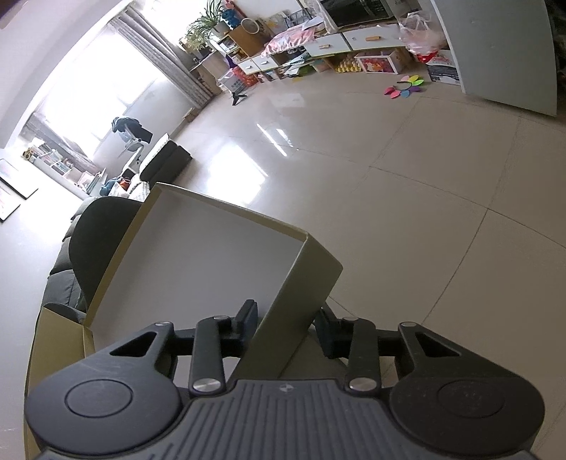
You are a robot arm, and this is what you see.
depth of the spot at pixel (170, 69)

3.500 meters.

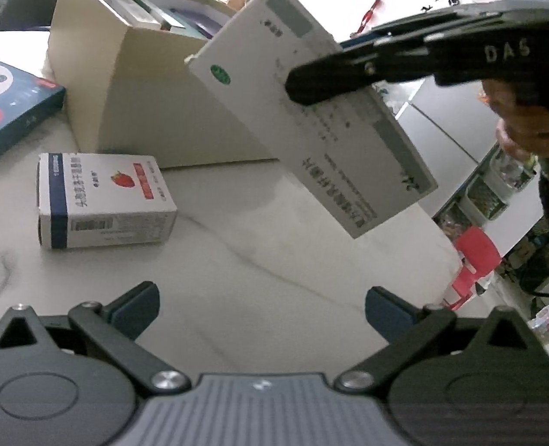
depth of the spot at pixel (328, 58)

0.128 meters.

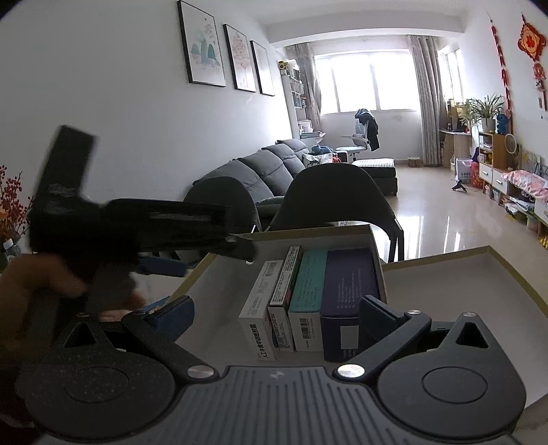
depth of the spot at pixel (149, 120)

1.089 meters.

